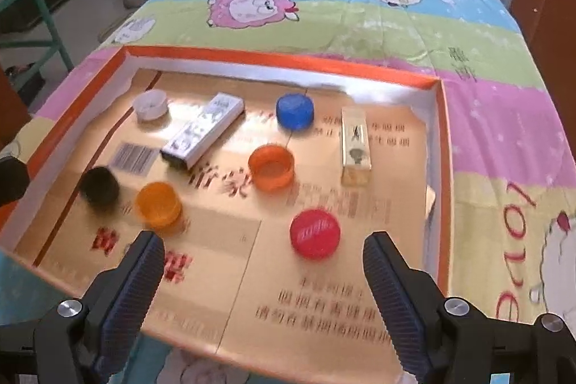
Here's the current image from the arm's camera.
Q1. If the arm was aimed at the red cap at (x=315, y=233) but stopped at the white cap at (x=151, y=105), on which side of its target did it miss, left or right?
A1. left

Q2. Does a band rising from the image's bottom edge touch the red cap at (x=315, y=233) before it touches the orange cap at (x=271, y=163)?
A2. yes

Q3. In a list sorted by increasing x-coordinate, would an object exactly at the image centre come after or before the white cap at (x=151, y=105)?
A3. after

